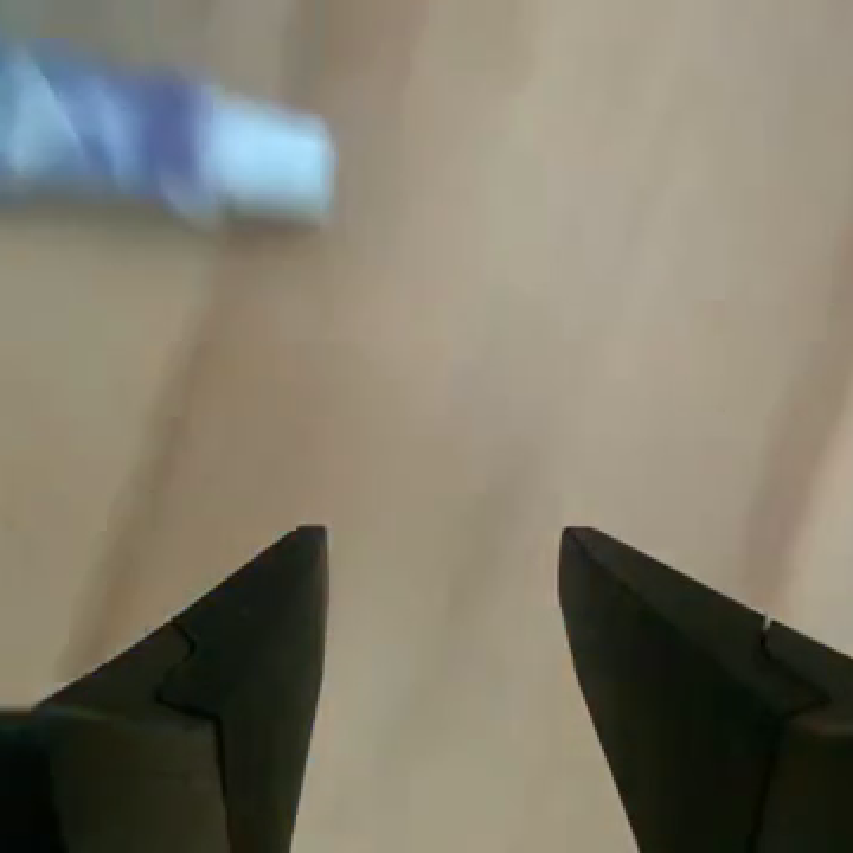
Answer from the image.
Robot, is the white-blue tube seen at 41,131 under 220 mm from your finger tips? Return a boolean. True
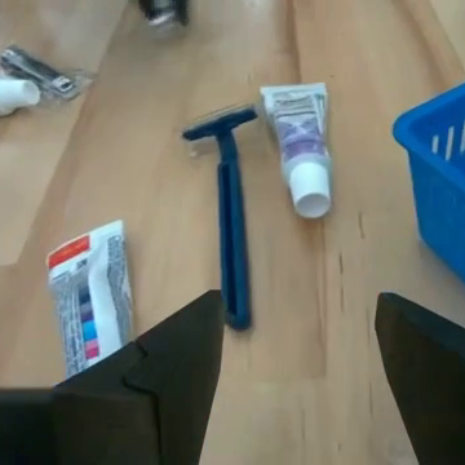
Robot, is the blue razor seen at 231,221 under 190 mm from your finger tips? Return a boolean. True
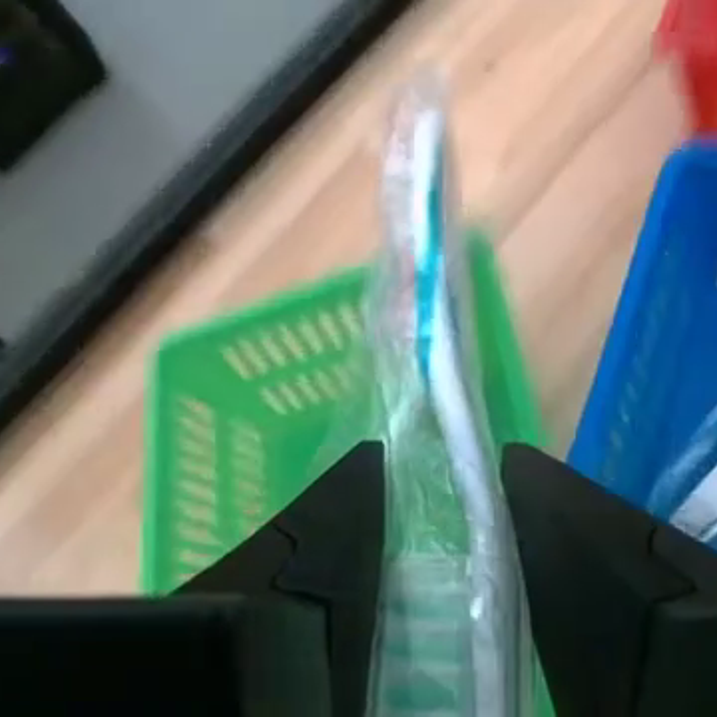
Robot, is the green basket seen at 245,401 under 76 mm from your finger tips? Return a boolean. False
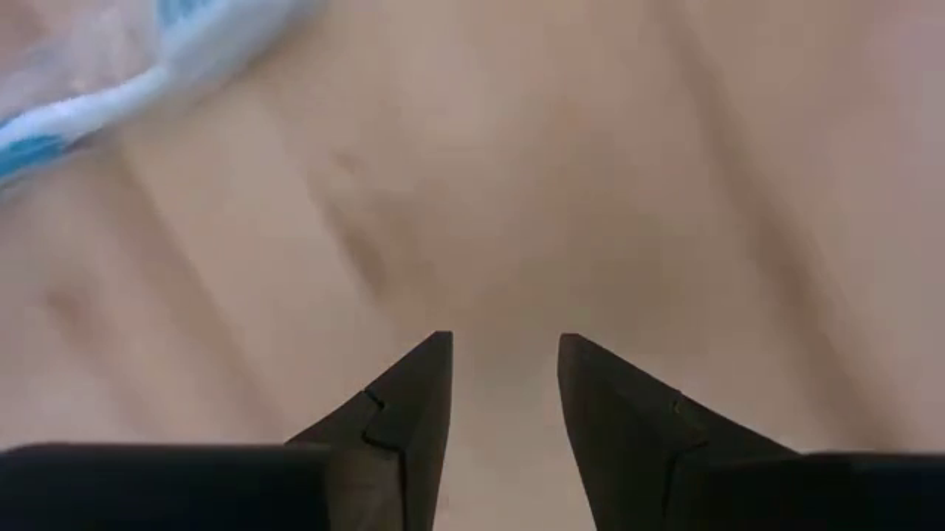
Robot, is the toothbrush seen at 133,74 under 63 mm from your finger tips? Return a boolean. False
